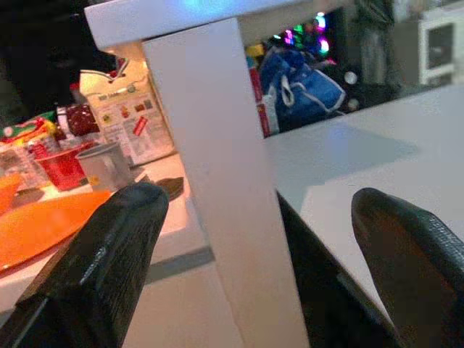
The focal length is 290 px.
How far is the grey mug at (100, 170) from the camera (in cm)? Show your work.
Physical span: about 7.4 cm
Endpoints: (87, 177), (125, 159)
Span in the image = sqrt((125 - 87)^2 + (177 - 159)^2) = 42 px
Distance = focal length * physical span / span in the image = 290 * 7.4 / 42 = 51.1 cm
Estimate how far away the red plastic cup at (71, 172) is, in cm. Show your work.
Physical span: about 8.0 cm
Endpoints: (64, 150), (76, 186)
Span in the image = sqrt((76 - 64)^2 + (186 - 150)^2) = 38 px
Distance = focal length * physical span / span in the image = 290 * 8.0 / 38 = 61.1 cm
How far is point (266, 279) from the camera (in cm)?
38.0
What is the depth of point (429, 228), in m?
0.068
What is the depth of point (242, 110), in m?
0.304
